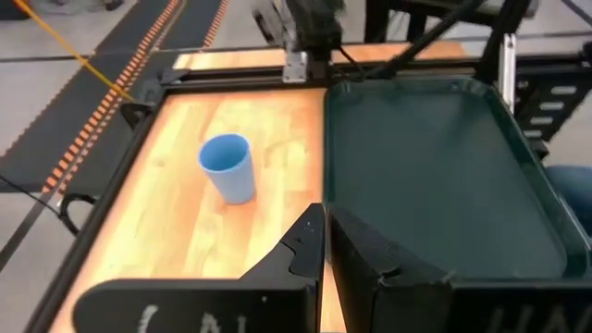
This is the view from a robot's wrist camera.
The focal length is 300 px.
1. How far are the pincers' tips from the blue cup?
38.0cm
